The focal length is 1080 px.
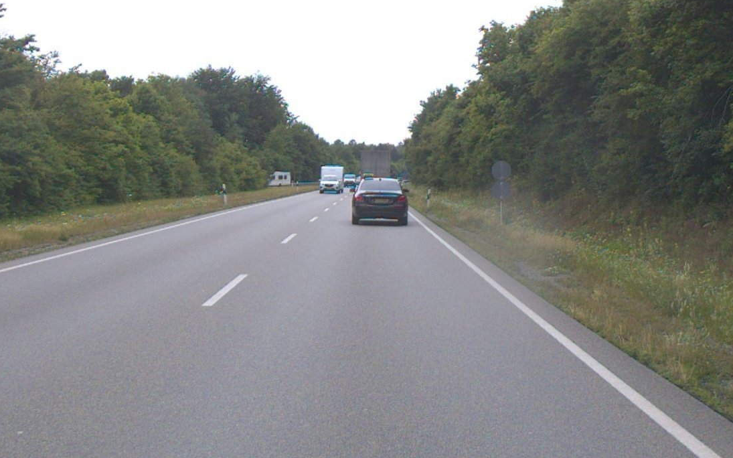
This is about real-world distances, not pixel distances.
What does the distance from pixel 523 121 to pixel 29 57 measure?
26.0m

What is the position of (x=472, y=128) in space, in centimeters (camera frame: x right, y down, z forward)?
(697, -632, 7071)

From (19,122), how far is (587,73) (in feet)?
95.4

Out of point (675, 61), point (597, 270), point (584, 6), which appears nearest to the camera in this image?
point (597, 270)

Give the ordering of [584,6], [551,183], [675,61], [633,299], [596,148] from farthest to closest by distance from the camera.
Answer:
[551,183], [596,148], [584,6], [675,61], [633,299]

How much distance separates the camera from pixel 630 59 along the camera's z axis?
27.4 metres

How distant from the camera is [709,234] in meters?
22.1

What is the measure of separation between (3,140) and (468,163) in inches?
1437

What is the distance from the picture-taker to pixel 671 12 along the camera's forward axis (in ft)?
74.1

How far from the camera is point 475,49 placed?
7801cm

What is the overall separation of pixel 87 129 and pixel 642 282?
6108 centimetres

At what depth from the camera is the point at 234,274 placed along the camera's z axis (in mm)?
16992

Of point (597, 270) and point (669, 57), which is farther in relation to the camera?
point (669, 57)

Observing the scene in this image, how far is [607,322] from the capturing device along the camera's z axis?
11637 mm

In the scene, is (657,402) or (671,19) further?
(671,19)

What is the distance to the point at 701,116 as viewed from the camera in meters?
22.7

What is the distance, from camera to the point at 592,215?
34.0 metres

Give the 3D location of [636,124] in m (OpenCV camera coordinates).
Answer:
(7.05, -2.62, 28.05)

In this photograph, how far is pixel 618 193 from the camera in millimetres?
30348

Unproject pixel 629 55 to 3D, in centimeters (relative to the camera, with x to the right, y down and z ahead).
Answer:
(663, -418, 2695)

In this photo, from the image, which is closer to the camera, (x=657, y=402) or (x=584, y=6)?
(x=657, y=402)

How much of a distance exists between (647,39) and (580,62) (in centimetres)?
1005

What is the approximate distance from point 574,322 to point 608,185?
22267mm
